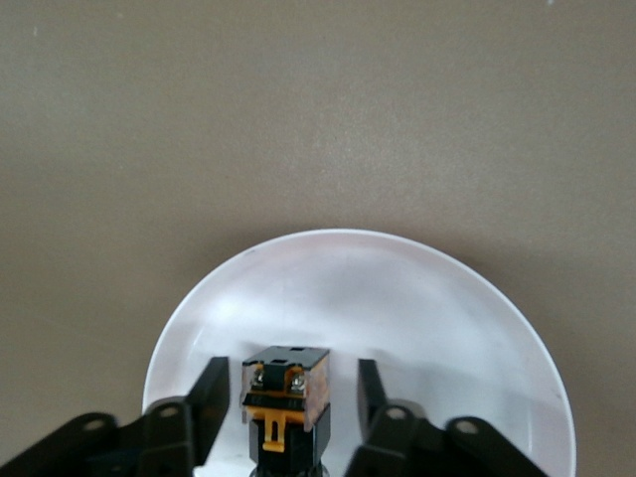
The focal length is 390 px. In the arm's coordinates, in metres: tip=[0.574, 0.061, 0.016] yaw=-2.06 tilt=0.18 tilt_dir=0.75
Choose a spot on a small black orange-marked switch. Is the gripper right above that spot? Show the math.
Small black orange-marked switch: pixel (286, 397)
Spot straight below the gripper: (295, 380)
Error right in the picture ≈ 0.000 m
Error up in the picture ≈ 0.001 m
Picture right, in the arm's axes = (cos(yaw), sin(yaw)) = (cos(-2.06), sin(-2.06)) = (-0.470, -0.883)
Picture up, in the arm's axes = (-sin(yaw), cos(yaw)) = (0.883, -0.470)
Move = error right × picture right + error up × picture up = 0.000 × (-0.470, -0.883) + 0.001 × (0.883, -0.470) = (0.001, 0.000) m
New position = tip + move = (0.574, 0.061) + (0.001, 0.000) = (0.575, 0.061) m
Length of the move = √(0.001² + 0.000²) = 0.001 m
Lined up (within 0.02 m)? 0.001 < 0.02, so yes
